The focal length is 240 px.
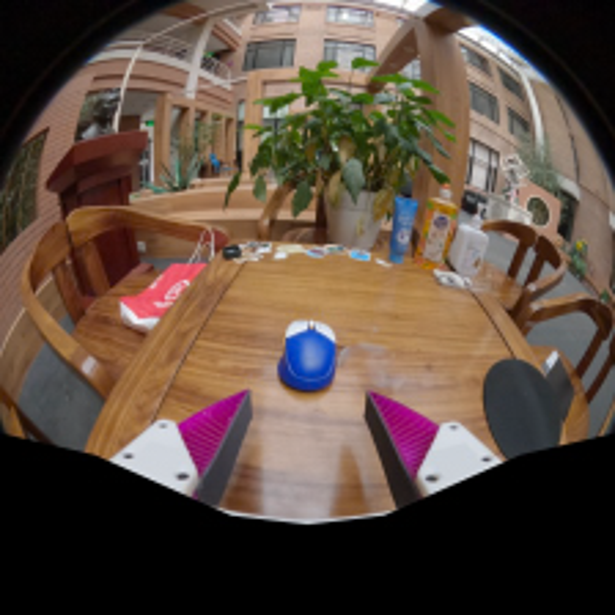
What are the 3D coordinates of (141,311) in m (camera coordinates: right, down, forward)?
(-0.429, 0.012, 0.510)

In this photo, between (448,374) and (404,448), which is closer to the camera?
(404,448)

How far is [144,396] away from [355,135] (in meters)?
1.055

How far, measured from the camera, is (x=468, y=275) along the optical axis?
0.527m

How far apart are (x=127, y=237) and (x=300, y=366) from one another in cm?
172.5

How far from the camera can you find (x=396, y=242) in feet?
1.725

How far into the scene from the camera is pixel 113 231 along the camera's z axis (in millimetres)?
1120

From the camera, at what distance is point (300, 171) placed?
85.8 cm

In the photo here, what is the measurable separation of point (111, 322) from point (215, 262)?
17.39 inches

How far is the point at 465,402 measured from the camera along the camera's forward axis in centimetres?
23.6

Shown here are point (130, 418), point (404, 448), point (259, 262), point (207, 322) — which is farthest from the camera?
point (259, 262)

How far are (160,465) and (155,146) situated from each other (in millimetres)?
6041

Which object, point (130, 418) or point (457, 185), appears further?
point (457, 185)

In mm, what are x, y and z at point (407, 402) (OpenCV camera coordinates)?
(114, 109, 242)

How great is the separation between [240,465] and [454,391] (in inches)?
10.35

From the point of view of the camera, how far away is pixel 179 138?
4.017 metres

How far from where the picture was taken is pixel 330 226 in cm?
100.4

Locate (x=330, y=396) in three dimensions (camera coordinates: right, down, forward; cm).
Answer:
(2.5, 9.8, 24.8)

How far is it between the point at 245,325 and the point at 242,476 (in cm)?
21.1

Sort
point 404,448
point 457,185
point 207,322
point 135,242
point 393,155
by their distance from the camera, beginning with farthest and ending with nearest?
point 135,242, point 457,185, point 393,155, point 207,322, point 404,448

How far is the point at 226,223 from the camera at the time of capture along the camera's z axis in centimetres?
152.9

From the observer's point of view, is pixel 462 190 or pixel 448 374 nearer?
pixel 448 374

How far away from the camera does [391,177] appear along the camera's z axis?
0.833 m
